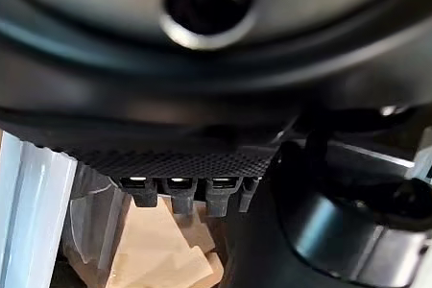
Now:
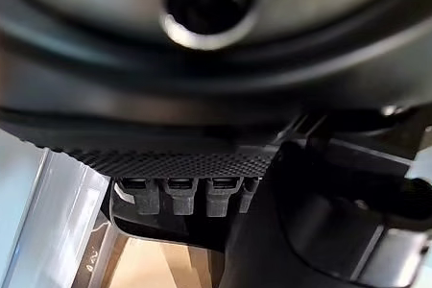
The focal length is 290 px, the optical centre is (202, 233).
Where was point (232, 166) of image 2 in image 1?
on the gripper
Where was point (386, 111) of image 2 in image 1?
on the gripper
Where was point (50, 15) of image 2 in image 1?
on the gripper
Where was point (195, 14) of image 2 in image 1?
on the gripper
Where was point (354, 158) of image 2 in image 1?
on the gripper
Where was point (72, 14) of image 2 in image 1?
on the gripper
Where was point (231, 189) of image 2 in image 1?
on the gripper
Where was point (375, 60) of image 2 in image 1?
on the gripper
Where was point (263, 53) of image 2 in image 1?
on the gripper
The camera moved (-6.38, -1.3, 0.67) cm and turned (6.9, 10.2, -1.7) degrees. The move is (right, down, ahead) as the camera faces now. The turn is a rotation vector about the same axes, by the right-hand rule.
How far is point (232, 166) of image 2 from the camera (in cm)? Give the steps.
Match in image 1: it moves with the camera, so can't triangulate
Estimated depth: about 8.8 cm
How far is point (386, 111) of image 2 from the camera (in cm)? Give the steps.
Match in image 1: it moves with the camera, so can't triangulate
Estimated depth: about 5.4 cm
